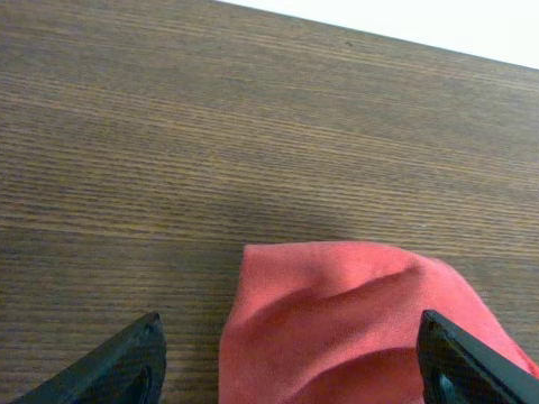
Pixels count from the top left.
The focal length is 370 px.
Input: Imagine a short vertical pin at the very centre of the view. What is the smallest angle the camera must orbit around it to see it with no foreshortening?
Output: Around 64°
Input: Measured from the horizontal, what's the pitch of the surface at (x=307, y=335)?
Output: Around 13°
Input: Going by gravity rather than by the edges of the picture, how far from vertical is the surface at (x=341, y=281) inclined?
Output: Around 70°
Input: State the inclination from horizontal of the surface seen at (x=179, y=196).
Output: Around 0°
